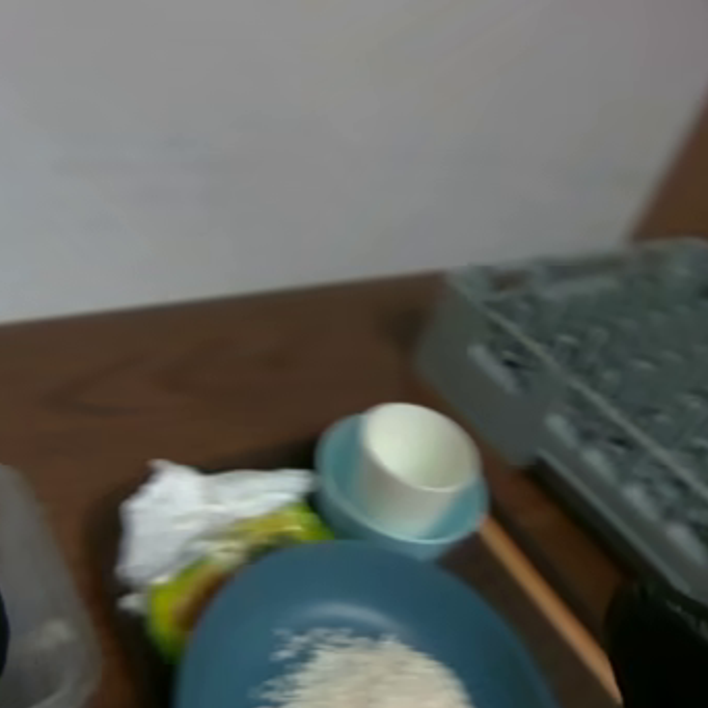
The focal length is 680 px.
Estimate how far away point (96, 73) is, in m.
0.487
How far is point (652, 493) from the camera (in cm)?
49.4
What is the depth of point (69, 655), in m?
0.271
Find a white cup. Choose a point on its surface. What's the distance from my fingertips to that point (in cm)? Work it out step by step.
Where the fingertips would meet: pixel (299, 613), depth ≈ 9.5 cm
White cup: pixel (418, 459), depth ≈ 45.6 cm
Ahead = object depth - fingertip depth = 45.6 - 9.5 = 36.1 cm
Right of the fingertips ≈ 7.6 cm
Down from the fingertips ≈ 2.4 cm
Total distance = sqrt(ahead^2 + right^2 + down^2) = sqrt(36.1^2 + 7.6^2 + 2.4^2) = 37.0 cm
